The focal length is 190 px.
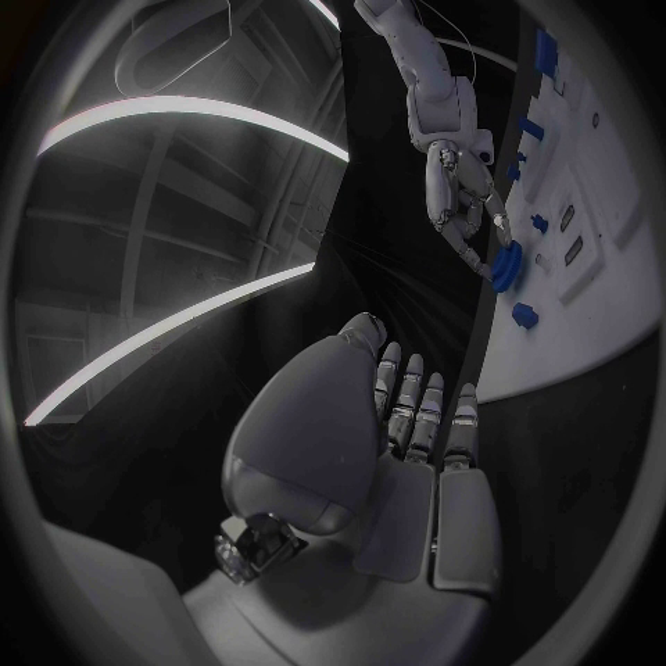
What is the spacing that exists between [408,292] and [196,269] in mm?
2378

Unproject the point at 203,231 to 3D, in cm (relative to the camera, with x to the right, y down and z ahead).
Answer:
(-154.4, -95.7, 177.2)

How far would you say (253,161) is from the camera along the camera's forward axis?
190.5 cm

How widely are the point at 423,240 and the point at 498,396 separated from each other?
1.239 meters

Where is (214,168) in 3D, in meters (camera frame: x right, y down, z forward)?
(-1.356, -1.473, 1.555)

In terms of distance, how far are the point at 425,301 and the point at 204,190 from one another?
2248 millimetres

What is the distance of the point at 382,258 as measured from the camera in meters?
1.274

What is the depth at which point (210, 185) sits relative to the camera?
60.71 inches

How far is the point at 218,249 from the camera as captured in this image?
203.6 centimetres

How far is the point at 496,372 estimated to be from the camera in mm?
159

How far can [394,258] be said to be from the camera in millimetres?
1258

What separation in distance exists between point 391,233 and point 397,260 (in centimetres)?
17.4

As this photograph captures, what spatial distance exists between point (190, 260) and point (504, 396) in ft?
8.760

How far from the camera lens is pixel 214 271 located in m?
2.152

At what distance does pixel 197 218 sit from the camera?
1649mm

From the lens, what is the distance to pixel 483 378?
18.0 centimetres

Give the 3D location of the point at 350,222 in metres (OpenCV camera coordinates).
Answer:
(0.113, -0.727, 1.455)
